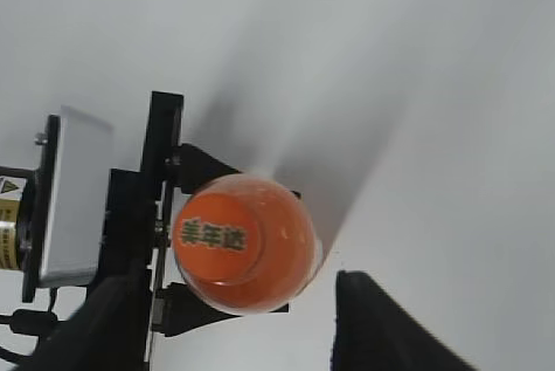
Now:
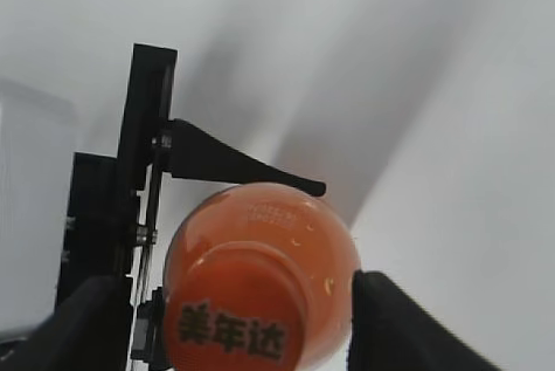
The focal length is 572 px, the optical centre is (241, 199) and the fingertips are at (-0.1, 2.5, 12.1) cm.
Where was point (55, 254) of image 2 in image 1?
[97, 235]
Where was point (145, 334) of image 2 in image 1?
[161, 310]
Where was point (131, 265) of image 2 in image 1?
[150, 259]
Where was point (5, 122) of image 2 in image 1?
[67, 130]
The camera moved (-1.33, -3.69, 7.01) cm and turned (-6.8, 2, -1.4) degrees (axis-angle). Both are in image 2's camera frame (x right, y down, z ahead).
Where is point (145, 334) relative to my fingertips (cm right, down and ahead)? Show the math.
Match in image 1: (161, 310)
Lens distortion: small
With the camera's turn undone = (161, 310) rotated by (6.8, -2, 1.4) degrees = (140, 239)
Parallax in y = 239 − 334 = -95 px
Pixels from centre = 239 − 199 = 40 px
Depth = (focal length × move down − pixels from centre × move ahead) / parallax = (572 × (-3.69) − 40 × 7.01) / (-95) = (-2110.68 − 280.4) / (-95) = -2391.08 / (-95) = 25.2 cm
Right of the camera = (x − centre x) × depth / focal length = (145 − 241) × 25.2 / 572 = -4.2 cm
Down from the camera = (y − centre y) × depth / focal length = (334 − 199) × 25.2 / 572 = 5.9 cm
From the fingertips = (right, down, depth) − fingertips = (-4.2, 5.9, 25.2) − (-0.1, 2.5, 12.1) = (-4.1, 3.4, 13.1) cm
Would the fingertips close on that exact spot? no
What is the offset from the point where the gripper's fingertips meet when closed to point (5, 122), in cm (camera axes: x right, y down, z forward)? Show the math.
Match in image 1: (67, 130)
Lens distortion: small
With the camera's turn undone = (67, 130) rotated by (6.8, -2, 1.4) degrees = (43, 54)
Parallax in y = 54 − 122 = -68 px
Pixels from centre = 54 − 199 = -145 px
Depth = (focal length × move down − pixels from centre × move ahead) / parallax = (572 × (-3.69) − (-145) × 7.01) / (-68) = (-2110.68 − (-1016.45)) / (-68) = -1094.23 / (-68) = 16.1 cm
Right of the camera = (x − centre x) × depth / focal length = (5 − 241) × 16.1 / 572 = -6.6 cm
Down from the camera = (y − centre y) × depth / focal length = (122 − 199) × 16.1 / 572 = -2.2 cm
From the fingertips = (right, down, depth) − fingertips = (-6.6, -2.2, 16.1) − (-0.1, 2.5, 12.1) = (-6.5, -4.7, 4.0) cm
Would the fingertips close on that exact spot? no
